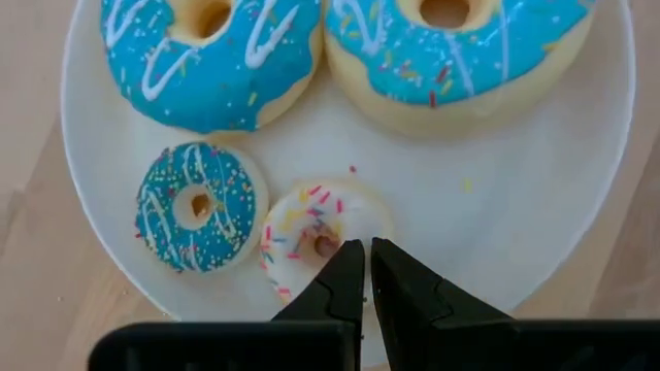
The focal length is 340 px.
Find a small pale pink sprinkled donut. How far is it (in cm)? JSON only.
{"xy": [321, 223], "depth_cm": 11.2}
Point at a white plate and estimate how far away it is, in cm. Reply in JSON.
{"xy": [495, 176], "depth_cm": 11.4}
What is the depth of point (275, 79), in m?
0.105
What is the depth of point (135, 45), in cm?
10.3
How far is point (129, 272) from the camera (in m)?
0.119
